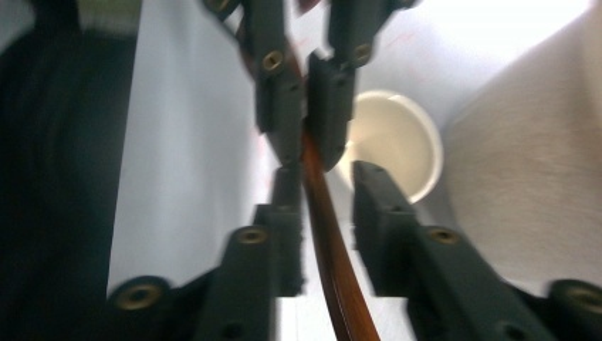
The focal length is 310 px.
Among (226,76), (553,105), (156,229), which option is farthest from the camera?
(226,76)

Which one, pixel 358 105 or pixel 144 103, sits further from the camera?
pixel 144 103

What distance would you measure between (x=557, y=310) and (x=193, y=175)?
0.19m

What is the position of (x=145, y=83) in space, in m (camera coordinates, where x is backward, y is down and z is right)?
(-0.211, -0.060, -0.106)

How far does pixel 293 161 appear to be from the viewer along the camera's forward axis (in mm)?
112

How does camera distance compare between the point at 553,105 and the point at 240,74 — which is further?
the point at 240,74

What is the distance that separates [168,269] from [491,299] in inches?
6.97

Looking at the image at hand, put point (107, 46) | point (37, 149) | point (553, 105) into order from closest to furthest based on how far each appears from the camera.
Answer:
point (553, 105) → point (37, 149) → point (107, 46)

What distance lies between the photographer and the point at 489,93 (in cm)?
20.4

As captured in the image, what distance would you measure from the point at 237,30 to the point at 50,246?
0.27m

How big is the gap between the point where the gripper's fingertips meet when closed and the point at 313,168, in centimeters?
0.8

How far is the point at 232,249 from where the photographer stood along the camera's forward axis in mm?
63

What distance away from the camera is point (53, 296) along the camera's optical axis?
24.5cm

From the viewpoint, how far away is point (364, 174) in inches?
3.47

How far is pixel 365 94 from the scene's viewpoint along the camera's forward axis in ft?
0.55

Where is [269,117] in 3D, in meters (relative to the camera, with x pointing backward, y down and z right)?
(-0.112, -0.019, -0.011)

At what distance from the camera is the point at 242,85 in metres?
0.23

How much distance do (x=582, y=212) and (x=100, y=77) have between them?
379 millimetres

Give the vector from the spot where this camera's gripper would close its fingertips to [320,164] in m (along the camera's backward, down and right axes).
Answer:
(-0.010, -0.009, -0.001)

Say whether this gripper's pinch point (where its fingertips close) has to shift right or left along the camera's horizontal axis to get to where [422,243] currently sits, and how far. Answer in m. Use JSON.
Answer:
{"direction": "right", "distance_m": 0.017}

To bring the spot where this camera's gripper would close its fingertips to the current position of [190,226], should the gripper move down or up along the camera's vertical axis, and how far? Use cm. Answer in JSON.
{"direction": "down", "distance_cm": 2.9}

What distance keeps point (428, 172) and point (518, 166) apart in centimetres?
4.6

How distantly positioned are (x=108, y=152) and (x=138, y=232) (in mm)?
139

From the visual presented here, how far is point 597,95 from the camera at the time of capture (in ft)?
0.40

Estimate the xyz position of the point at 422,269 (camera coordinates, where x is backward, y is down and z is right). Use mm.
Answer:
(-62, 20, 25)

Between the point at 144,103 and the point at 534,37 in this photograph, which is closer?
the point at 144,103

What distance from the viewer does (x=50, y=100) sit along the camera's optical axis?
0.28 metres
